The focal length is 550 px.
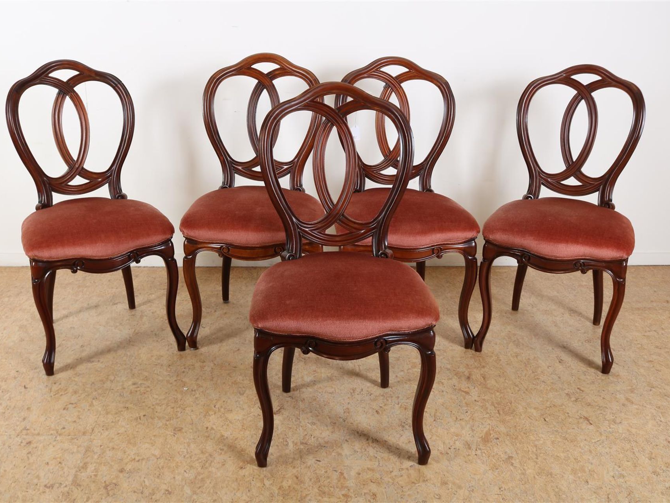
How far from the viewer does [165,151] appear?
302 centimetres

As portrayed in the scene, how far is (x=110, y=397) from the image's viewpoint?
81.7 inches

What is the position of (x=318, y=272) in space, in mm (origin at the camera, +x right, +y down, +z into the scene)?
(-53, 67, 1757)

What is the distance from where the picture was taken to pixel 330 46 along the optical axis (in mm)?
2869

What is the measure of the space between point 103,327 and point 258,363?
1.23 metres

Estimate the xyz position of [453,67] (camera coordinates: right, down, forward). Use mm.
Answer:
(628, -980, 2937)

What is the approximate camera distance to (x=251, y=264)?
323cm

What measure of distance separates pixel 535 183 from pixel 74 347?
2.22m

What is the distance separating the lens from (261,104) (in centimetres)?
285

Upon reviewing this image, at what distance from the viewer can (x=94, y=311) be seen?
2697 millimetres

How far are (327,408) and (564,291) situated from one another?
163 cm

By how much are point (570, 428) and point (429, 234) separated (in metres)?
0.87

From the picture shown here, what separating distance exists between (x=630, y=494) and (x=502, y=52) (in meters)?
2.18

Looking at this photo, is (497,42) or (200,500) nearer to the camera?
(200,500)

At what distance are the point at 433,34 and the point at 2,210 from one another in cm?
258

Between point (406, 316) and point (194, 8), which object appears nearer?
point (406, 316)

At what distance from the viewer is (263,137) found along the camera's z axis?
1709 millimetres

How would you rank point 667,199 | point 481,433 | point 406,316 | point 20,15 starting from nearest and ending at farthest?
point 406,316
point 481,433
point 20,15
point 667,199

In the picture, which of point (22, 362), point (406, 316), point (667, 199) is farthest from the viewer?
point (667, 199)

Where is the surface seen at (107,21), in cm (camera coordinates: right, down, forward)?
(-116, -117, 280)

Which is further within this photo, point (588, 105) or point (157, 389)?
point (588, 105)

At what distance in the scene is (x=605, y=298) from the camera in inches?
115

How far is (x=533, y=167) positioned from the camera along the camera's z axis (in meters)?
2.59
